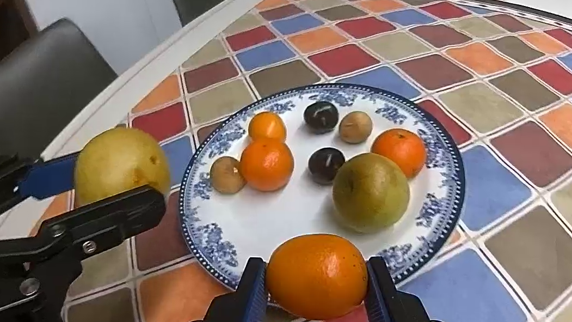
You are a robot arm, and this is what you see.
The vector from the small orange at x=314, y=274 to the round tan fruit at x=124, y=158 has a length of 4 inches.
Between the plate at x=227, y=230 and the round tan fruit at x=124, y=158, the one lying at greater depth is the plate.
